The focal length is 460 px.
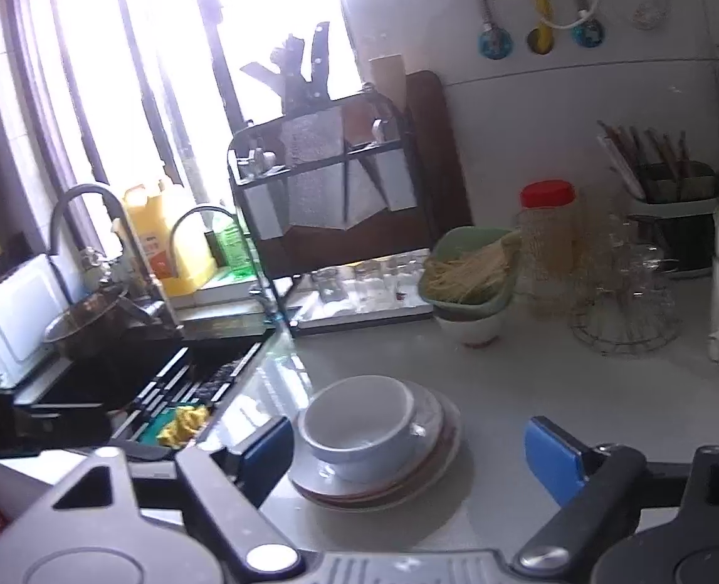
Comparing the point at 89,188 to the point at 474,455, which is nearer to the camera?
the point at 474,455

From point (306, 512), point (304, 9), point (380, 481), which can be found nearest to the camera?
point (380, 481)

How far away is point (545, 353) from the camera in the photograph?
0.59 m

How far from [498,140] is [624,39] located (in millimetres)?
288

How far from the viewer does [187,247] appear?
109.0 centimetres

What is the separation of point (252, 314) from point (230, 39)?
0.61 m

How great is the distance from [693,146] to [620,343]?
394mm

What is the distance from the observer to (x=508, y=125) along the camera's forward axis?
2.359 feet

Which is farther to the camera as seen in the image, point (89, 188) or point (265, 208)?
point (89, 188)

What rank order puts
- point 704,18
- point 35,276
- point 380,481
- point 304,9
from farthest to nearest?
point 35,276, point 304,9, point 704,18, point 380,481

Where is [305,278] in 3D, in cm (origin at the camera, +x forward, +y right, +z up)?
(88.1, -10.3, 2.6)

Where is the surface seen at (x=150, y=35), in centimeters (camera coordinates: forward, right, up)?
(94.2, -53.2, 63.4)

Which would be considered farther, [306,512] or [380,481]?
[306,512]

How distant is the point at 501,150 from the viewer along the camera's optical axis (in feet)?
2.43

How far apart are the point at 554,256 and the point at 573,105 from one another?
26.6 cm

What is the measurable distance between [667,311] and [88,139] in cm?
142.0

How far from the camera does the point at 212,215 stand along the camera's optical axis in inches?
45.23

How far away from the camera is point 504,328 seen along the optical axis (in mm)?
674

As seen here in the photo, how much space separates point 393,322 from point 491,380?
24.0 cm

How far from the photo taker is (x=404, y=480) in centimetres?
41.6

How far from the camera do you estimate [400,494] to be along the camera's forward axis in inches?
16.32

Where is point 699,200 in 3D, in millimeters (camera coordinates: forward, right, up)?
(569, 521, 151)

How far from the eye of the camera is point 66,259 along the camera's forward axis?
1.25 meters
